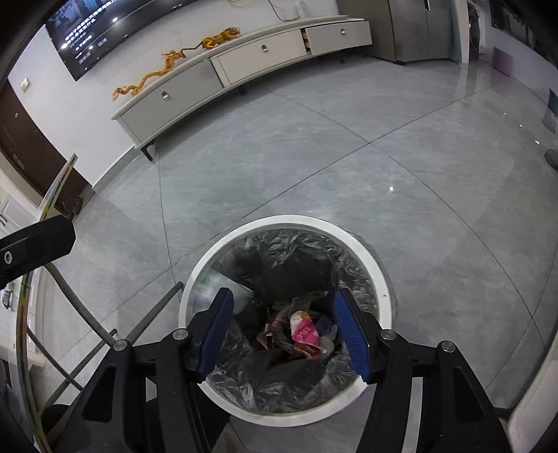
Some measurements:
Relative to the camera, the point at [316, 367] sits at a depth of 20.5 centimetres.
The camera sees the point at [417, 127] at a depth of 66.3 centimetres.
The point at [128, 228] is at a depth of 83.4 centimetres.
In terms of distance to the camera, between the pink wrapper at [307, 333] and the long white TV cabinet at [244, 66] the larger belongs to the long white TV cabinet.
